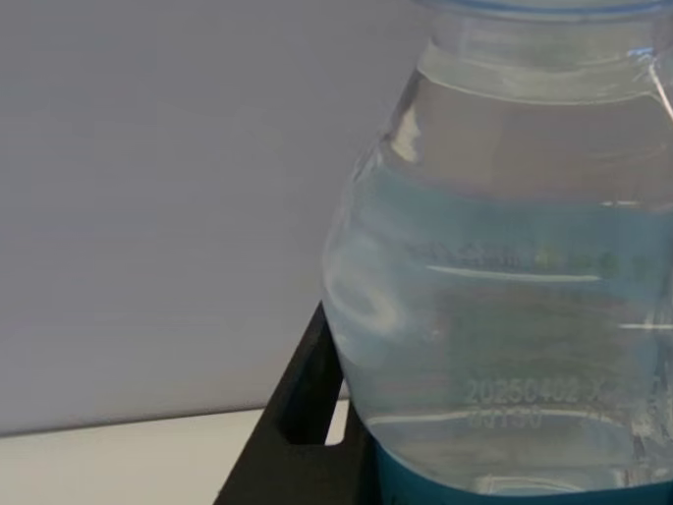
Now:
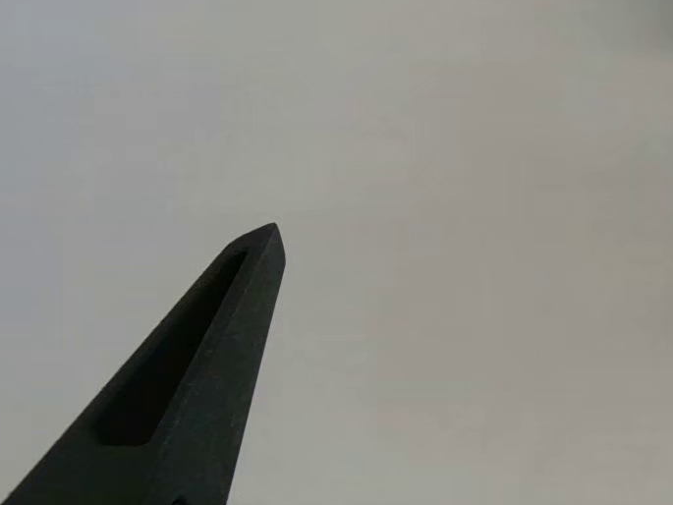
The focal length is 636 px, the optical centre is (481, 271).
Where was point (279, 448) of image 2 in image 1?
out of view
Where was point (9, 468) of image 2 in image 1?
out of view
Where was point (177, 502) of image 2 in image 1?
on the gripper
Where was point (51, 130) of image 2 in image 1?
out of view
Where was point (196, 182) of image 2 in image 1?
out of view
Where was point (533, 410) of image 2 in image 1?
out of view
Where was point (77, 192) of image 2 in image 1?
out of view
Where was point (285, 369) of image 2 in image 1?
out of view
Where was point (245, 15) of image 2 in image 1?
out of view
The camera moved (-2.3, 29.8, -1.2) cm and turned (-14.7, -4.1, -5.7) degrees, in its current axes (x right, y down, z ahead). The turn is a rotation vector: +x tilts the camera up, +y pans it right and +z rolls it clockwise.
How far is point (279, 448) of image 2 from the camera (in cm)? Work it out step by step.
Same point in image 1: out of view, so can't triangulate
Estimated depth ≈ 20.1 cm
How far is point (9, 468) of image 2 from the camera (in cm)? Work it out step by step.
Same point in image 1: out of view, so can't triangulate
Estimated depth ≈ 19.6 cm
